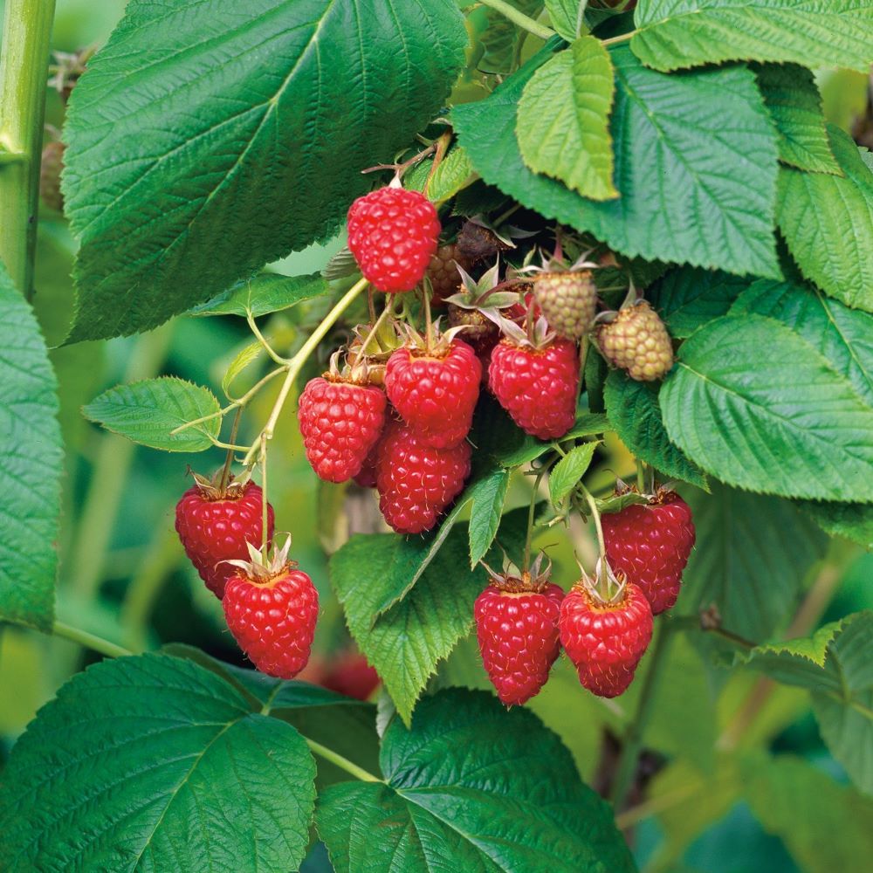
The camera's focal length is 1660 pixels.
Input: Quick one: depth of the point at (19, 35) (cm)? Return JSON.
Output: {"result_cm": 38.4}
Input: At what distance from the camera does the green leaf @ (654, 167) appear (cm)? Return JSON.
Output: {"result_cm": 33.5}
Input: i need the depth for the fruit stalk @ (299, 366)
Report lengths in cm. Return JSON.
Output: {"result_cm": 36.9}
